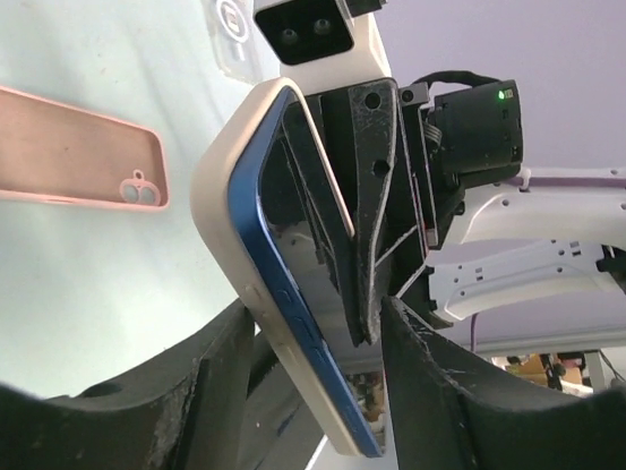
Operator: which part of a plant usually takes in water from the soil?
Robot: the roots
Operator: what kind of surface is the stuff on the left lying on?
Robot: a smooth, pale whitish tabletop
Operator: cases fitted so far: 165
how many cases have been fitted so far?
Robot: 165 cases have been fitted so far.
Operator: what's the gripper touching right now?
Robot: a blue phone in a pale case
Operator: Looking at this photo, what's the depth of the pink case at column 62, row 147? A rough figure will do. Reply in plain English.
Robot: 13 inches.
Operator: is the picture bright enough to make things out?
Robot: yes, it's well lit and the main objects are easy to see.
